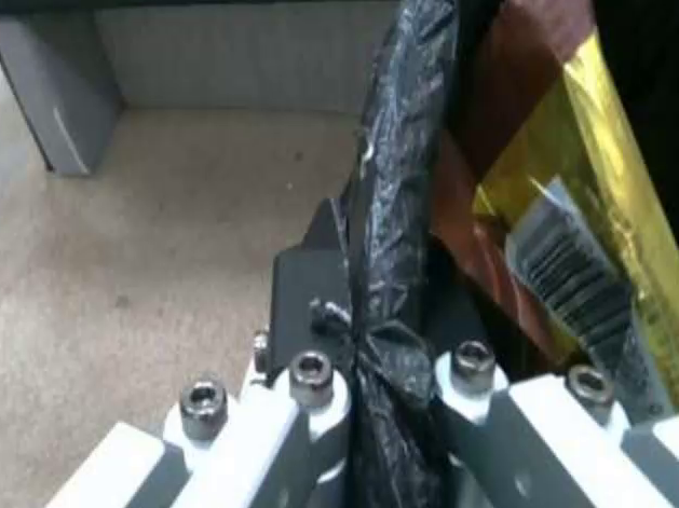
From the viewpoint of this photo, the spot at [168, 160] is 0.671 meters away.
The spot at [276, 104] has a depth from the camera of 0.681 meters.
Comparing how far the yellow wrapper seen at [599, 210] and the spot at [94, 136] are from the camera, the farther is the spot at [94, 136].
